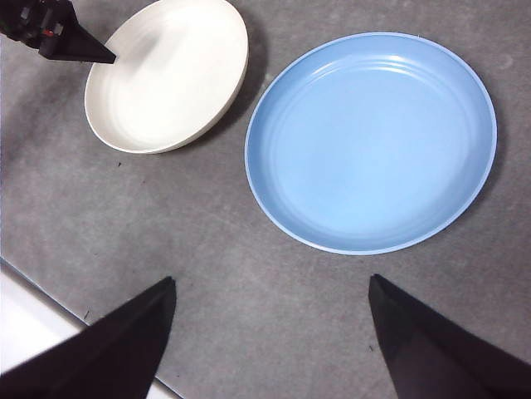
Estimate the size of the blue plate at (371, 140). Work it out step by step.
True span ≈ 19.7 cm
Opposite edges: (246, 143), (495, 143)
Apparent span = 495 − 246 = 249 px
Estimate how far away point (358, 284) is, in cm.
29.6
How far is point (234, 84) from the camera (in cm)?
37.0
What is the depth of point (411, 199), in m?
0.298
